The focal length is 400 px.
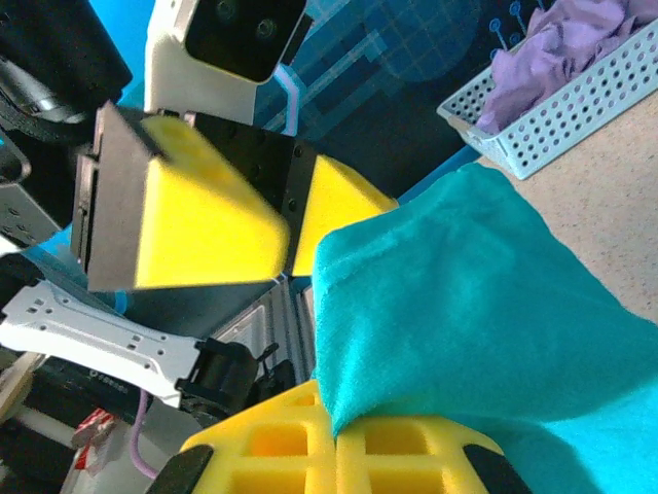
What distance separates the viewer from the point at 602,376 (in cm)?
7.5

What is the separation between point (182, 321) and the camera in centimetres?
78.3

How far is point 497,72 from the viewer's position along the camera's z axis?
0.577 meters

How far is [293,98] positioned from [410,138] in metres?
0.209

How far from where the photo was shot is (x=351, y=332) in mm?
73

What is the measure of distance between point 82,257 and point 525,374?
147 mm

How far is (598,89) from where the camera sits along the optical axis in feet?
1.556

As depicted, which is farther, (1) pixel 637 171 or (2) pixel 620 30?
(2) pixel 620 30

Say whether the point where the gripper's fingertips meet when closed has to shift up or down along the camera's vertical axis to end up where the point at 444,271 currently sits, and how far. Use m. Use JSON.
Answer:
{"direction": "up", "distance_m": 0.030}

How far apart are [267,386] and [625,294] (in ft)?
1.400

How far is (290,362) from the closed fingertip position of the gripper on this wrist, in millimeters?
509

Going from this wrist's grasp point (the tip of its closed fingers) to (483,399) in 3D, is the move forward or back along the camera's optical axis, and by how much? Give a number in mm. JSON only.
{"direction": "back", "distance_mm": 24}

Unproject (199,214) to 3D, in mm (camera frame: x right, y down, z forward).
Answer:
(-32, -9, 99)

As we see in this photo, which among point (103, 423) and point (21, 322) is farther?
point (103, 423)

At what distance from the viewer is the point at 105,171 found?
4.55 inches

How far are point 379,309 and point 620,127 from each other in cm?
56.3

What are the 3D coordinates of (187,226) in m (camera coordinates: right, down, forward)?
(-0.035, -0.006, 0.100)

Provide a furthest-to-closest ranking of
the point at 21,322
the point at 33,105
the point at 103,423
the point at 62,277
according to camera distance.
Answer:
the point at 103,423 → the point at 62,277 → the point at 21,322 → the point at 33,105

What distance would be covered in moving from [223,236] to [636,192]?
468 mm

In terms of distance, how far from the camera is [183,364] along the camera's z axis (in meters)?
0.420

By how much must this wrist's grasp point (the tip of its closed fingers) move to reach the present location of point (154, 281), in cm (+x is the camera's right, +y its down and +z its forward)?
(-4.6, -2.7, 1.0)

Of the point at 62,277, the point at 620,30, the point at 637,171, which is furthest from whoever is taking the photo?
the point at 62,277

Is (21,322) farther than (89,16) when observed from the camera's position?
Yes

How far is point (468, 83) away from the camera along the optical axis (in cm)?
64.8

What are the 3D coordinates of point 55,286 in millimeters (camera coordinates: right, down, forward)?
(-296, 38, 428)

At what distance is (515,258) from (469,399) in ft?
0.125

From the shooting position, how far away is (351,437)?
0.215 ft
